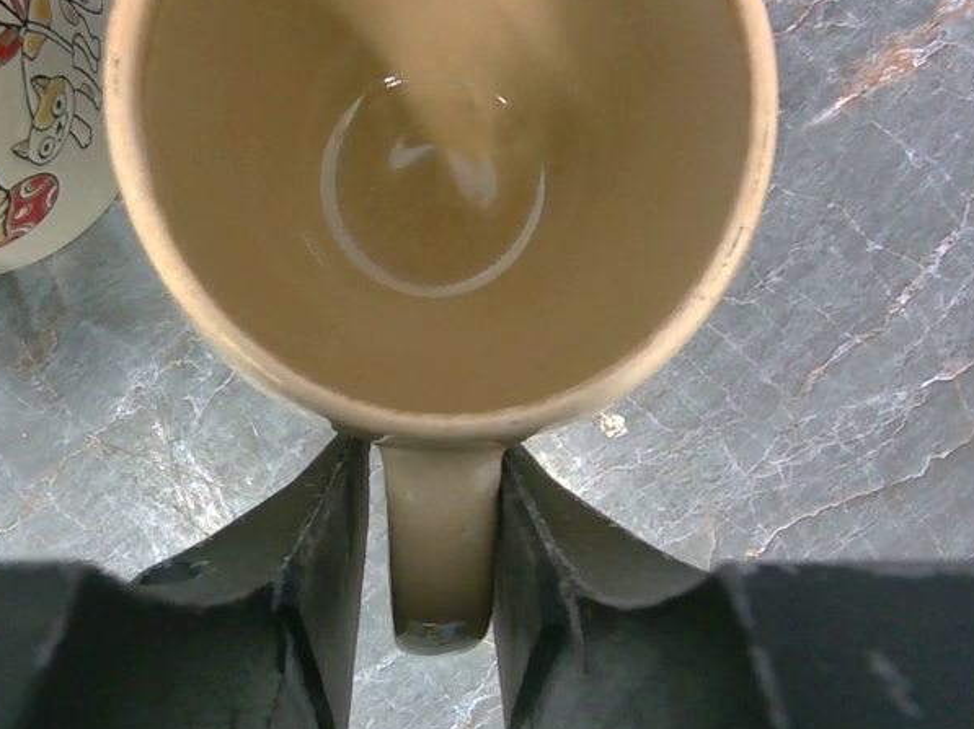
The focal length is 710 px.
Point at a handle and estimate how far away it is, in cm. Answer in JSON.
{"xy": [442, 480], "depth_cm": 11.2}
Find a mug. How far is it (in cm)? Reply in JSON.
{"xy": [442, 154], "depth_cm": 16.3}
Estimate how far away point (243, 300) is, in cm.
10.5
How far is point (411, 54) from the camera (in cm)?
15.0
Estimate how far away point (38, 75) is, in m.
0.115
